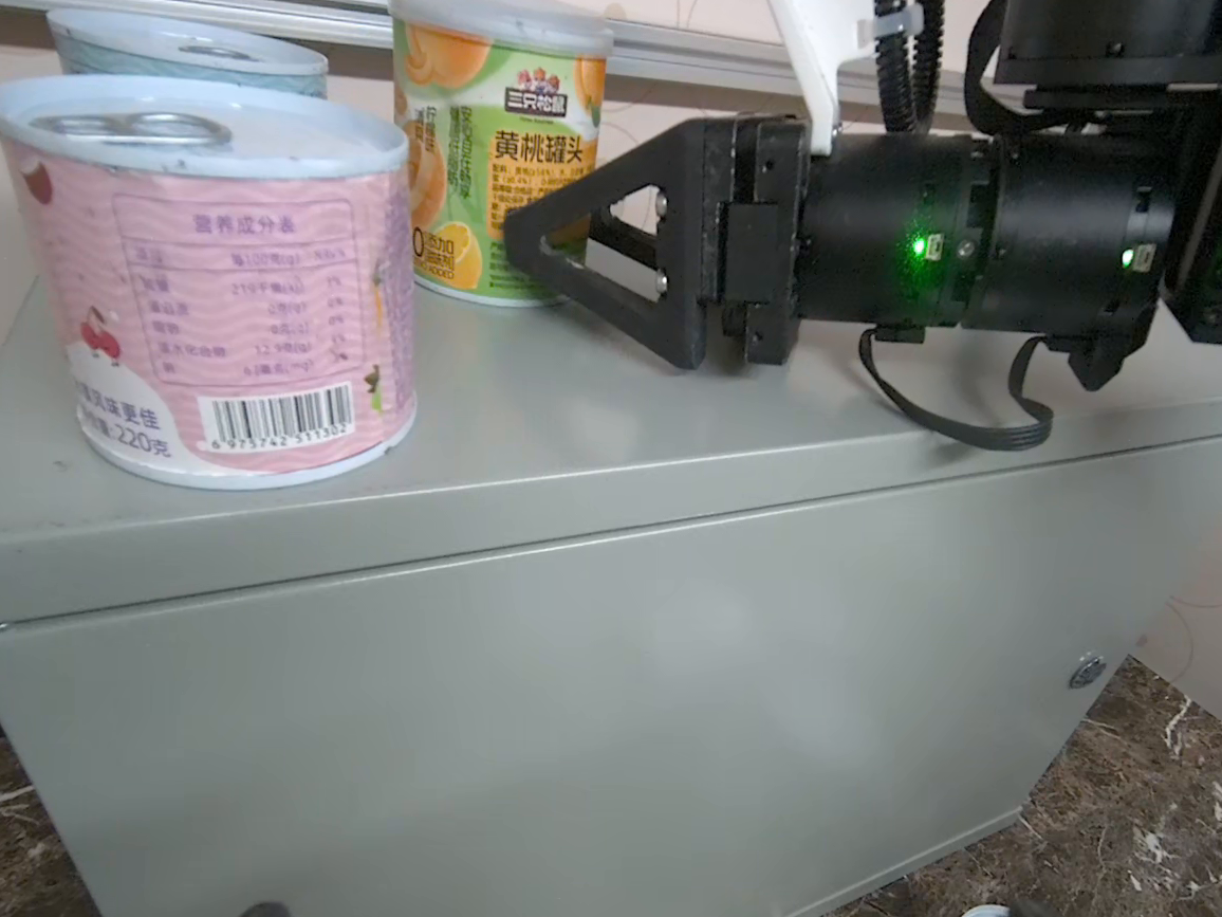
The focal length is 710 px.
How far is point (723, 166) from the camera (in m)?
0.20
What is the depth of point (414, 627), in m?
0.19
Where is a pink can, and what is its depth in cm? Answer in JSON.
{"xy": [217, 204], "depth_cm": 12.6}
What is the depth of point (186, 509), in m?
0.15
